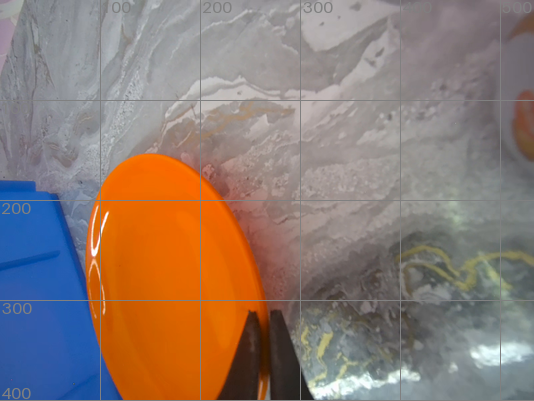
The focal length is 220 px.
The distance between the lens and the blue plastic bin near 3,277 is 15.4 cm.
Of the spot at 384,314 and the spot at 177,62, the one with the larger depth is the spot at 177,62.
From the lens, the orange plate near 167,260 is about 13.0 cm away.
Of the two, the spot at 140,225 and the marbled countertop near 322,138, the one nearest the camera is the marbled countertop near 322,138.
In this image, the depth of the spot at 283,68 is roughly 10.2 cm.
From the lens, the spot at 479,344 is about 8.0 cm away.
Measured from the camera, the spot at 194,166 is 13.1 cm away.
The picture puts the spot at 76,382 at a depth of 16.1 cm.
